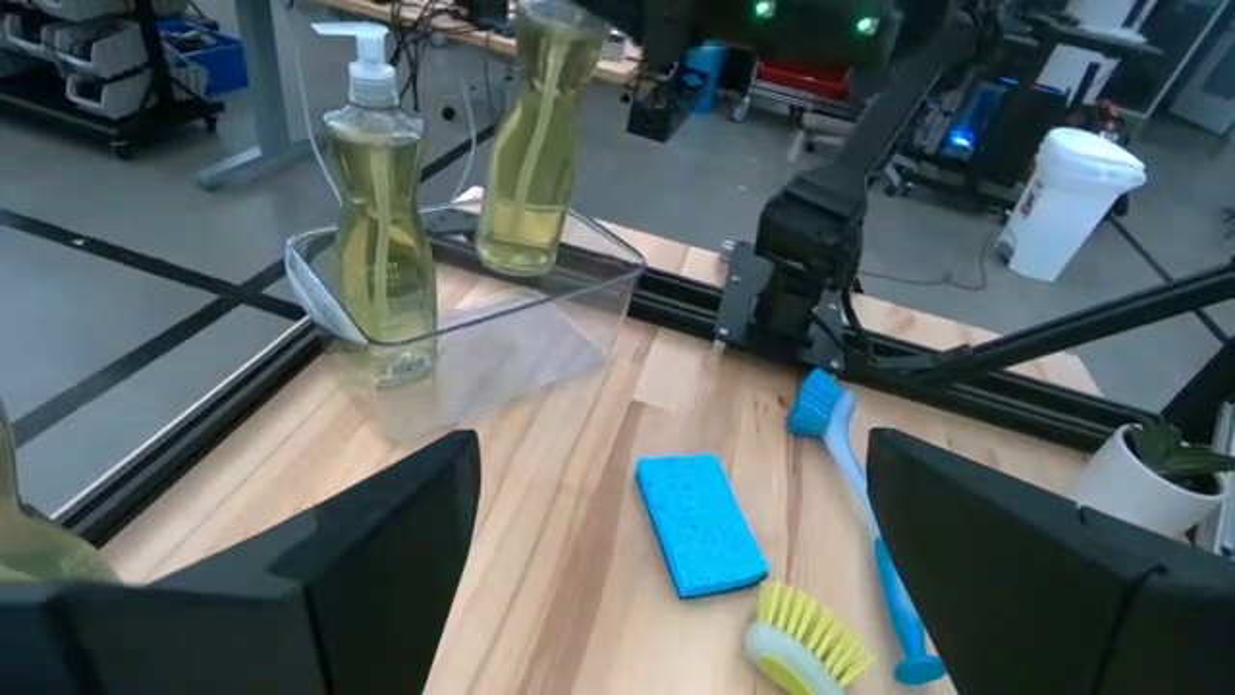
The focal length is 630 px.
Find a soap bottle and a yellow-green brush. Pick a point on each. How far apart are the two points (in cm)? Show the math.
Soap bottle: pixel (560, 31), depth ≈ 39.8 cm
Yellow-green brush: pixel (803, 649), depth ≈ 34.1 cm
Difference across the image ≈ 39.4 cm
Depth difference = 39.8 − 34.1 = 5.7 cm
Distance = √(difference across the image² + depth difference²) = √(39.4² + 5.7²) = 39.8 cm
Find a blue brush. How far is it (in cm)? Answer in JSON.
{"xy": [821, 416], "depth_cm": 51.7}
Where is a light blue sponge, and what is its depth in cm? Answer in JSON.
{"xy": [709, 547], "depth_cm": 40.3}
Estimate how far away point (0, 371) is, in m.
1.473
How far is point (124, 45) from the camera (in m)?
2.209
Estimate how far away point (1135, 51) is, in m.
2.996
